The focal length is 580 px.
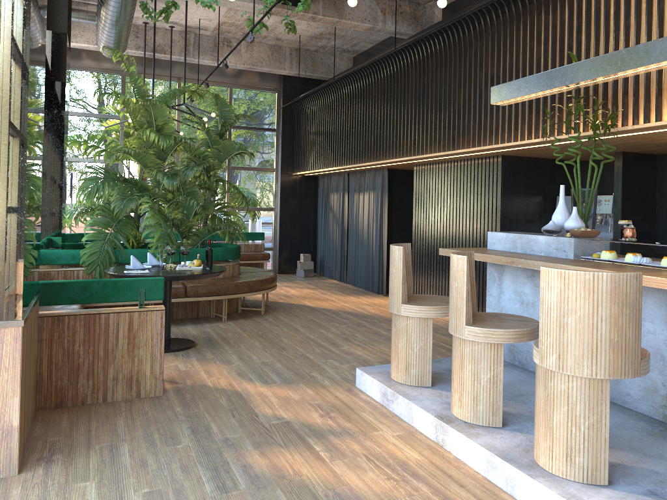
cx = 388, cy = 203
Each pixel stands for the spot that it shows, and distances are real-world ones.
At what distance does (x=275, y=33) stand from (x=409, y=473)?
876cm

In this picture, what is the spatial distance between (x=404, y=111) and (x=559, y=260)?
417 cm

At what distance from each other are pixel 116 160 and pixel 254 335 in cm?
323

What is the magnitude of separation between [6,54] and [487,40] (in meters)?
4.50

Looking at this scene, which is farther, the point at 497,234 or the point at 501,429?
the point at 497,234

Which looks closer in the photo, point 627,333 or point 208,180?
point 627,333

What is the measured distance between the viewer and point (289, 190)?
11824mm

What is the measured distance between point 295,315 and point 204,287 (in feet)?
4.13

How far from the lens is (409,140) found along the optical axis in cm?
755

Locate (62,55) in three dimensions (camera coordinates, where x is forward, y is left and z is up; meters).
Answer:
(6.47, 3.65, 1.66)

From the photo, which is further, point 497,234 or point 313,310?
point 313,310

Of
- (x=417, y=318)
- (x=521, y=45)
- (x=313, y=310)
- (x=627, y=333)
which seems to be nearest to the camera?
(x=627, y=333)

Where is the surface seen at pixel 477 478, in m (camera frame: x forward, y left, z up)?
(2.98, -0.46, -1.42)

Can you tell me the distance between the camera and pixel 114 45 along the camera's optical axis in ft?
25.7

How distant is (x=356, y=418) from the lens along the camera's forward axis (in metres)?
3.78

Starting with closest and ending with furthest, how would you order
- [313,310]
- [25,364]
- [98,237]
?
[25,364] < [98,237] < [313,310]

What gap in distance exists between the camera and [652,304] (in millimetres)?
3535

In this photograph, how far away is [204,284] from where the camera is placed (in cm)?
663

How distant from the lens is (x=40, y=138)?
12.0 feet

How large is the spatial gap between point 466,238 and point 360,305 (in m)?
1.94

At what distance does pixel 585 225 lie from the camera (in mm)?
4445

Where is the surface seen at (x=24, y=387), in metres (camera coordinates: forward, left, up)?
(3.08, 1.94, -0.98)

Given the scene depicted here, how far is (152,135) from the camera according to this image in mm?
6910
